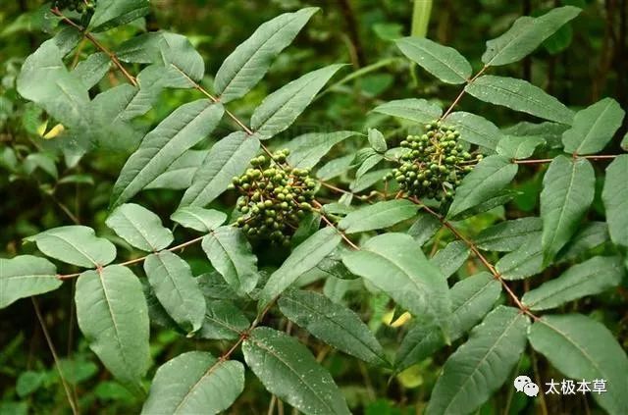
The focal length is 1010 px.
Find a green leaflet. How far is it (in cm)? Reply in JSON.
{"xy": [115, 321], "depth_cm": 59.7}
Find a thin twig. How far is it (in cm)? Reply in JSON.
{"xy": [478, 256], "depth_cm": 65.1}
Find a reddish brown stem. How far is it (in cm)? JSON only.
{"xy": [575, 156], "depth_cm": 65.4}
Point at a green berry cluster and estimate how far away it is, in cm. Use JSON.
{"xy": [273, 198], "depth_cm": 66.6}
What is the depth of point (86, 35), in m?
0.736
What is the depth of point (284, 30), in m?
0.715
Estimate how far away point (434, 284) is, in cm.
56.5
